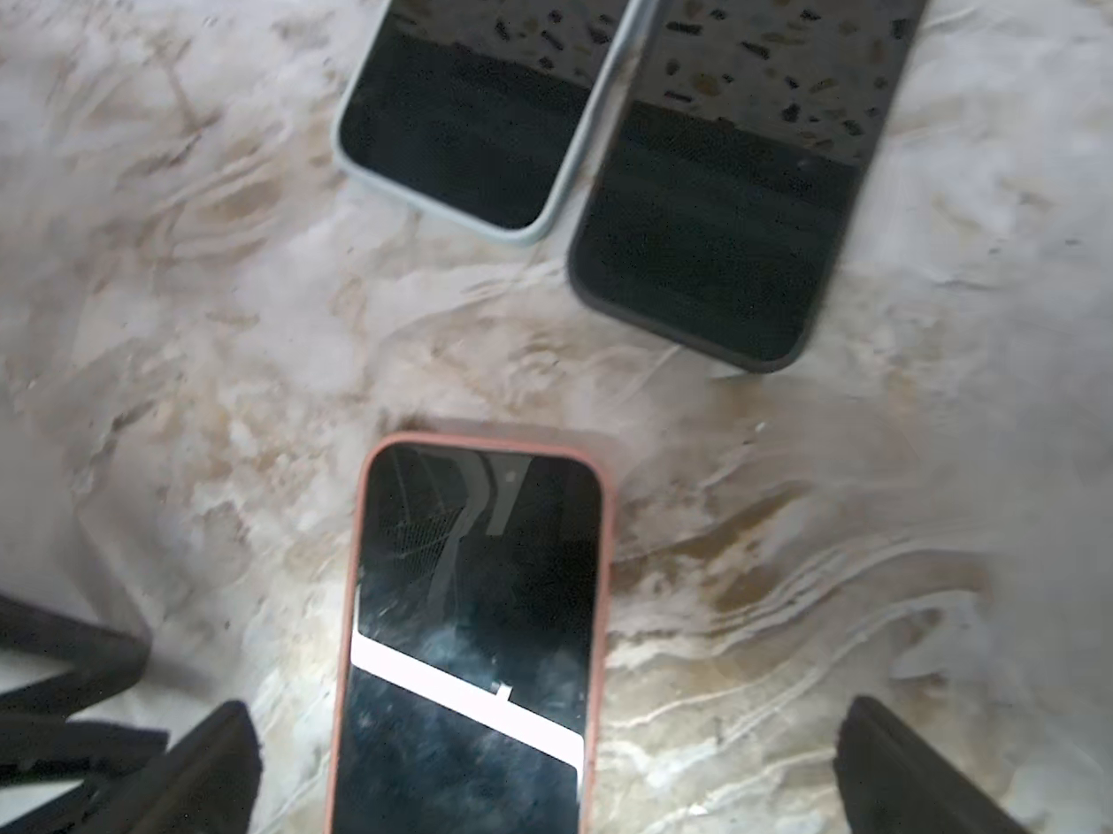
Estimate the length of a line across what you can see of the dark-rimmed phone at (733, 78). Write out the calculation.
Real size ~ 7.1 cm
Opposite edges: (648, 47), (880, 132)
Size in the image = sqrt((880 - 648)**2 + (132 - 47)**2) = 247 px
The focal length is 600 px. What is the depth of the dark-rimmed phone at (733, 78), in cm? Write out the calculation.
Depth = focal length * real size / size in the image = 600 * 7.1 / 247 = 17.2 cm
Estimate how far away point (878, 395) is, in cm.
17.4
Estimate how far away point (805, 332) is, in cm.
16.7
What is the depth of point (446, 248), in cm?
18.7
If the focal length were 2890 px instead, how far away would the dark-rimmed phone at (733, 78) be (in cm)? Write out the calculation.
Depth = focal length * real size / size in the image = 2890 * 7.1 / 247 = 83.1 cm
